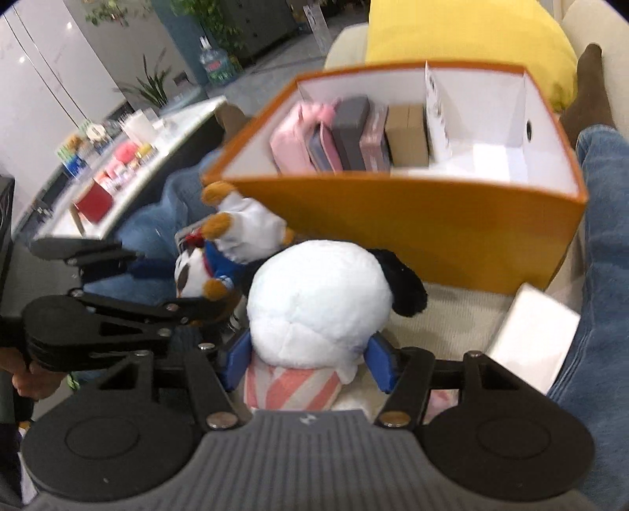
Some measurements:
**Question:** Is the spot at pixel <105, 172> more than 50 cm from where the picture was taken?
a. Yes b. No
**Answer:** a

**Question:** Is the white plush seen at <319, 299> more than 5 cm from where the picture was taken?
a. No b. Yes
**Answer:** b

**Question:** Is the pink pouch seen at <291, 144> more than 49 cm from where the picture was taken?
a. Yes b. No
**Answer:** b

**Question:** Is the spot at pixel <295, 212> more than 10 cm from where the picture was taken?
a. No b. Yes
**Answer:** b

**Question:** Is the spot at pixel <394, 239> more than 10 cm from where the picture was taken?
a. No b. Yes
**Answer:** b

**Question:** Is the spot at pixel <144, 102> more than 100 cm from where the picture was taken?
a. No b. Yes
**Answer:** b

